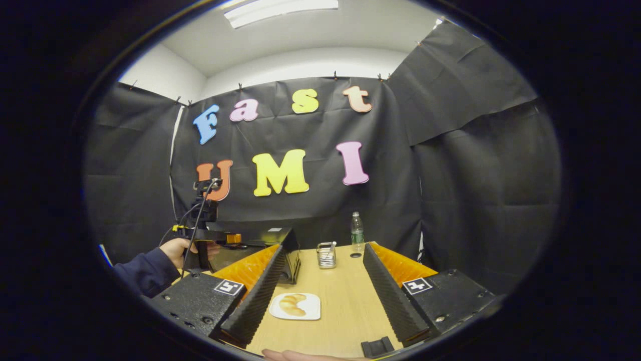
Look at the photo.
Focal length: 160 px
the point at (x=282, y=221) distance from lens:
915 mm
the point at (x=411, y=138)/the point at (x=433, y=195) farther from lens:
the point at (x=411, y=138)
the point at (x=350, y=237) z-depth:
897 mm
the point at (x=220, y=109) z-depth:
1014 mm
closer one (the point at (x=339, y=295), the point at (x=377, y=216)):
the point at (x=339, y=295)
